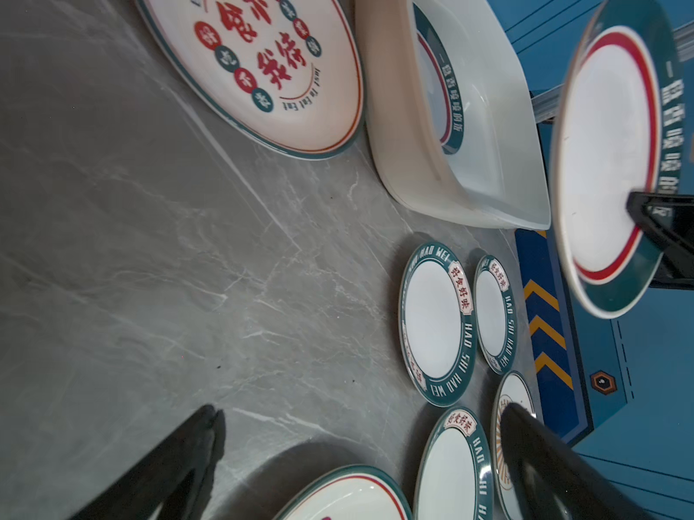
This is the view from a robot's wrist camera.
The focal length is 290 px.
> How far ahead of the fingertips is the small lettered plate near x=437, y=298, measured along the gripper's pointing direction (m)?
0.253 m
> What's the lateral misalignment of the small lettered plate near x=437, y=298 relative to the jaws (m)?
0.102 m right
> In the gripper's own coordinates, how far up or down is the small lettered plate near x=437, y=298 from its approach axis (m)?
0.130 m down
